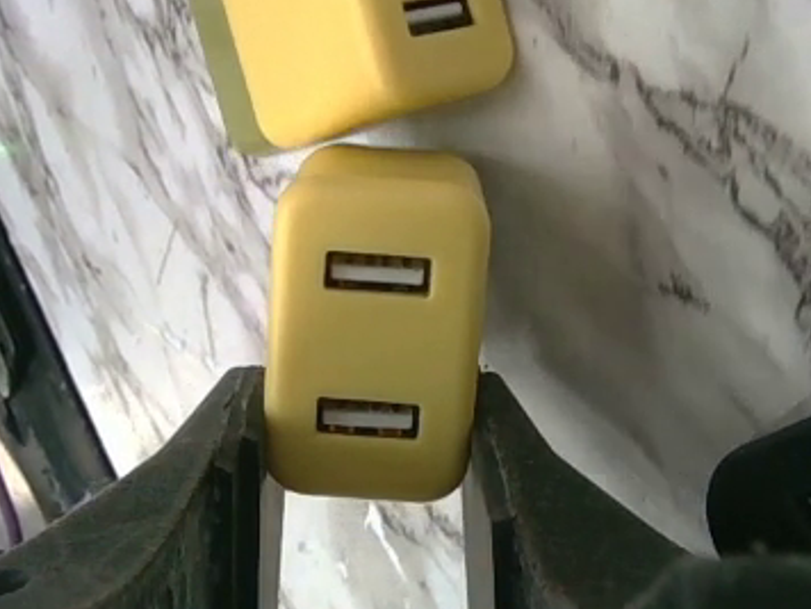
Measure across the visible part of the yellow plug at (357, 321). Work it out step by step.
Real size ≈ 2.5 cm
Opposite edges: (273, 317), (482, 329)
Apparent size = √((482 - 273)² + (329 - 317)²) = 209 px
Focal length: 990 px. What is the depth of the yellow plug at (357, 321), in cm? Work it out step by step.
Depth = focal length · real size / apparent size = 990 · 2.5 / 209 = 11.8 cm
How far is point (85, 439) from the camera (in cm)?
39.3
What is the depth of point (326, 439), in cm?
12.2
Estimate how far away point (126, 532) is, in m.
0.084
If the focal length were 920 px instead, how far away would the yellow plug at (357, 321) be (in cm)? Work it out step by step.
Depth = focal length · real size / apparent size = 920 · 2.5 / 209 = 11.0 cm
